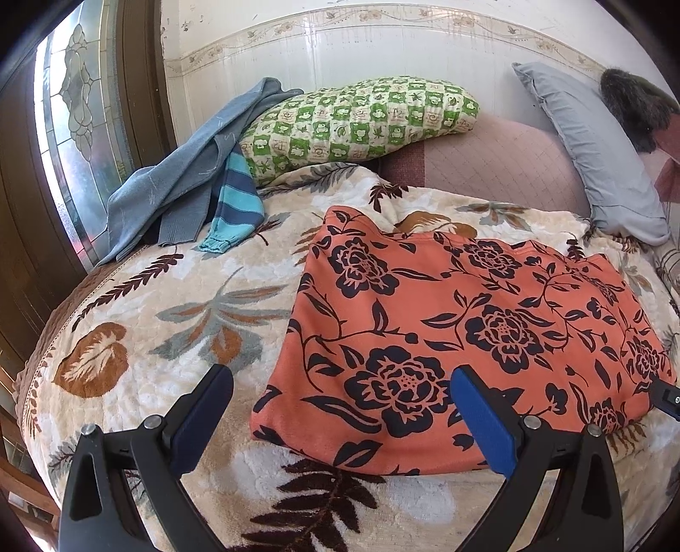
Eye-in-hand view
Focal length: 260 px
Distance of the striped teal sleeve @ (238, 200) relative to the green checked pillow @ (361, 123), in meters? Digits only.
0.28

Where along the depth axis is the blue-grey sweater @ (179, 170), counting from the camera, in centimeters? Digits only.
37

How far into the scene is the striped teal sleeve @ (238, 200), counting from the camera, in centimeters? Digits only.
43

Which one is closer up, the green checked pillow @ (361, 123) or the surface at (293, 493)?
surface at (293, 493)

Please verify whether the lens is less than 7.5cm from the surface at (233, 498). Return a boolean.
false

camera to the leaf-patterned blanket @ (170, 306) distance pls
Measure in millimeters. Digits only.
276

